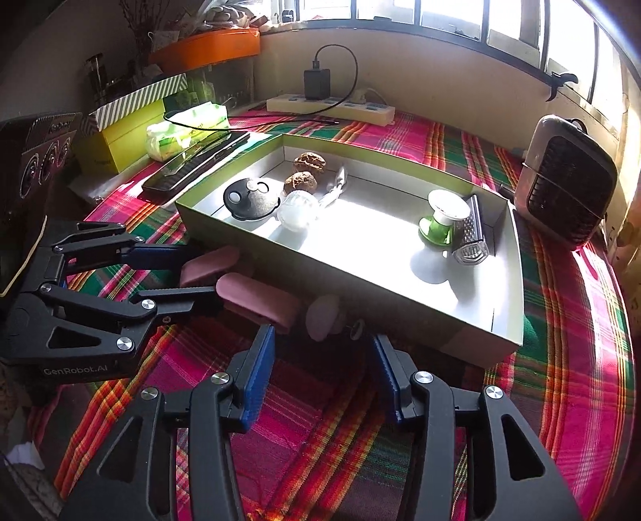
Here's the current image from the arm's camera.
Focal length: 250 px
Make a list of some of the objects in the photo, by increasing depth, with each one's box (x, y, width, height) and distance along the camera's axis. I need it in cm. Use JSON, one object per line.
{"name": "shallow cardboard box", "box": [176, 135, 348, 233], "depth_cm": 17.5}
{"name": "black round lid", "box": [223, 178, 57, 43], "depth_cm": 18.6}
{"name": "white power strip", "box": [266, 94, 129, 32], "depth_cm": 34.8}
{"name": "black power adapter", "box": [304, 59, 27, 41], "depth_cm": 36.8}

